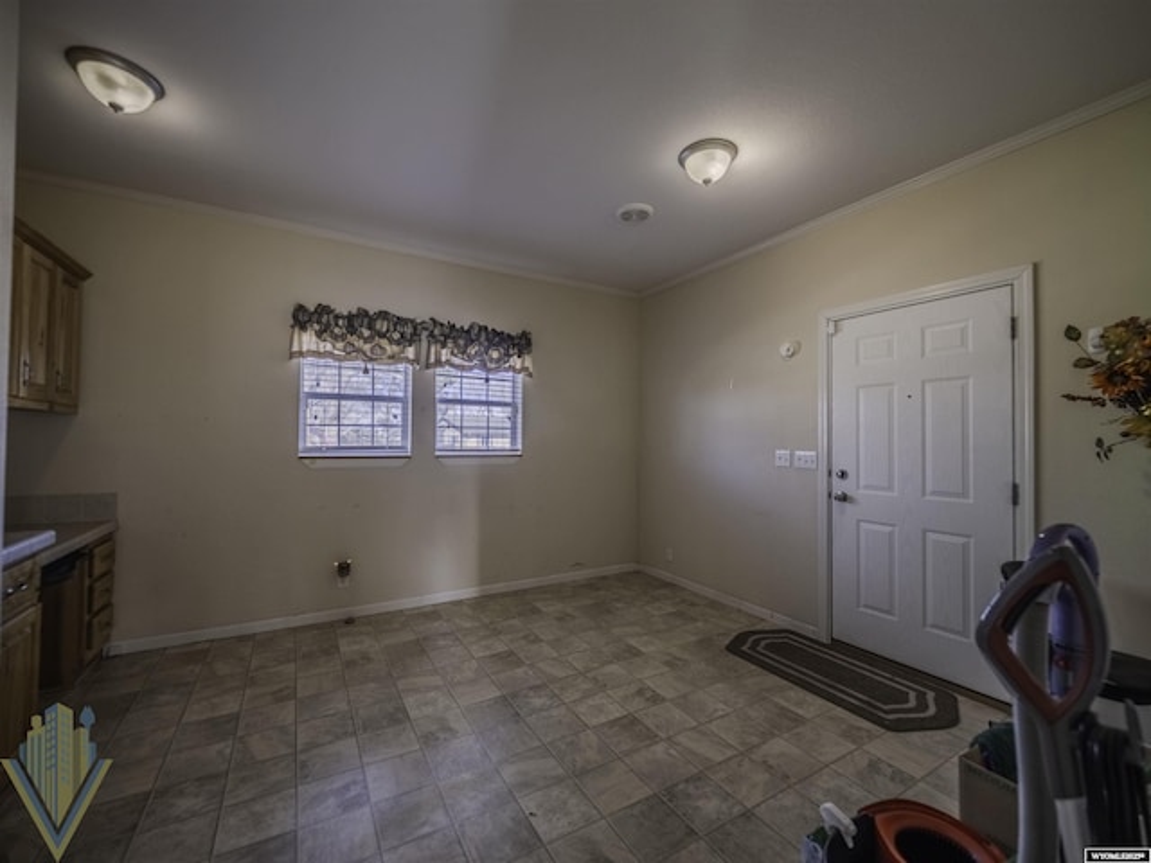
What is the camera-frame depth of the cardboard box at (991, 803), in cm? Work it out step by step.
Opposite edges: (965, 750), (1011, 856)
Physical span across the line of sight ~ 32.3 cm
Apparent span = sqrt((1011 - 965)**2 + (856 - 750)**2) = 116 px
Focal length ~ 480 px
Distance = focal length * physical span / apparent span = 480 * 32.3 / 116 = 133.7 cm
